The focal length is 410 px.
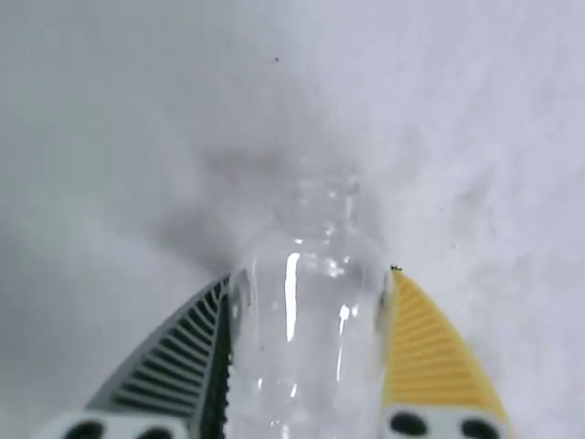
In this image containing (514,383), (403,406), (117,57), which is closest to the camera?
(403,406)

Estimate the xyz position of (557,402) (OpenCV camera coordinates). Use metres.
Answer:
(0.097, 0.067, 0.152)

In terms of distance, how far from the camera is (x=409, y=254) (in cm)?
13.0

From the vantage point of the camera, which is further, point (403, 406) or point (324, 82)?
point (324, 82)

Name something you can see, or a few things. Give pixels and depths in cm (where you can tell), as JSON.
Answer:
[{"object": "uncapped clear bottle", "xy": [306, 351]}, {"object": "counter", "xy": [111, 110], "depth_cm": 11.3}]

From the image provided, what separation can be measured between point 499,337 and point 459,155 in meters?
0.067

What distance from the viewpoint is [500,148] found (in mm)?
119

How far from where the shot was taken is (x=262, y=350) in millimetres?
131

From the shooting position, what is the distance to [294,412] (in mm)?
135

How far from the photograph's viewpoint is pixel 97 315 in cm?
13.4

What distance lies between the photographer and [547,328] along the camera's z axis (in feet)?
0.462

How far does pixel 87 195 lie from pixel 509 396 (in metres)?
0.158

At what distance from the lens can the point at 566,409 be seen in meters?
0.153

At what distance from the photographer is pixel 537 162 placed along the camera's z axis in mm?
121

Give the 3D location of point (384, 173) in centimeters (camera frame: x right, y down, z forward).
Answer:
(2.6, -1.4, 12.1)

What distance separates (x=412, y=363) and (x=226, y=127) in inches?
3.02

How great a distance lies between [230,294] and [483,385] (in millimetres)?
66

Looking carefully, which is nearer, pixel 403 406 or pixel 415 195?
pixel 403 406
